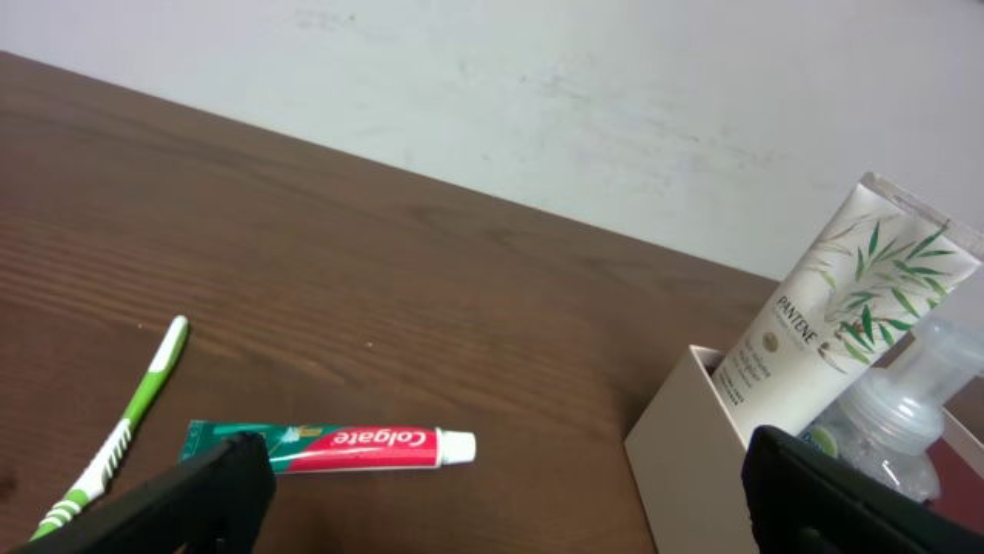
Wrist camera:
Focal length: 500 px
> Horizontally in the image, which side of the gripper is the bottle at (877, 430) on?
right
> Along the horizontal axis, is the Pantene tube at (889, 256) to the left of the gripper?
no
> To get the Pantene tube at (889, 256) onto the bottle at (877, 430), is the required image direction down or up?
down
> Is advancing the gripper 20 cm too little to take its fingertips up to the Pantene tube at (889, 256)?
no
